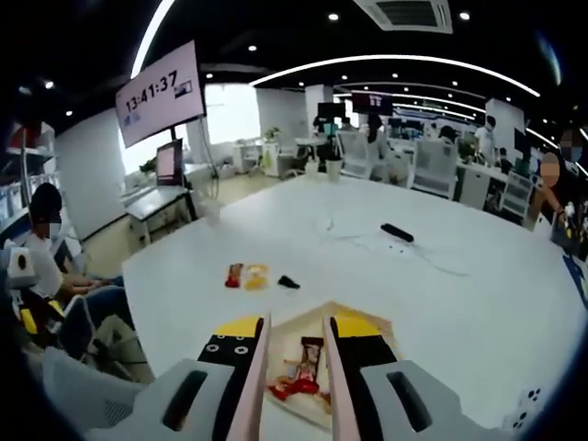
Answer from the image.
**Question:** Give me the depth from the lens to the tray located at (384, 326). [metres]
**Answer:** 0.267 metres.

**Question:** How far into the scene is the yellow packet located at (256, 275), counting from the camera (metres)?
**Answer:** It's about 0.423 metres away.

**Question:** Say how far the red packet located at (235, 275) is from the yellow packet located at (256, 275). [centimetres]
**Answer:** approx 5.4 centimetres

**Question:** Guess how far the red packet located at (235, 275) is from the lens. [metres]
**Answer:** Its depth is about 0.431 metres.

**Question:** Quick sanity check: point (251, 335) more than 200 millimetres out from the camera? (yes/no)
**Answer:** no

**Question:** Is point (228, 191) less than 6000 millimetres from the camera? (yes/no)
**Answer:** yes

